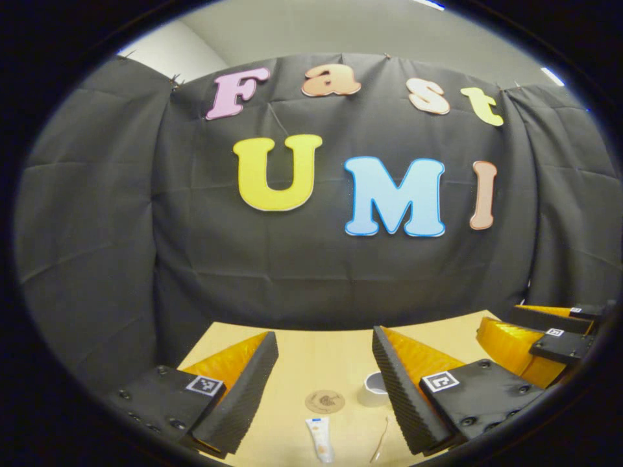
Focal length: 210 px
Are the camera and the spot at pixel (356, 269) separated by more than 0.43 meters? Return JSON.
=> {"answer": true}
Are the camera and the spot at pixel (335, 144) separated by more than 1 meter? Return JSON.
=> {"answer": false}
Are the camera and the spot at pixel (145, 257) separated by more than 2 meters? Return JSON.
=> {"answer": false}
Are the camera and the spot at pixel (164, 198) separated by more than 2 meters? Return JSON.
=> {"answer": false}
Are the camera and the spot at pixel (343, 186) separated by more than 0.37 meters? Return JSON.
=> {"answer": true}
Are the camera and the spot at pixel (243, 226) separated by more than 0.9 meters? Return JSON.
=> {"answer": false}
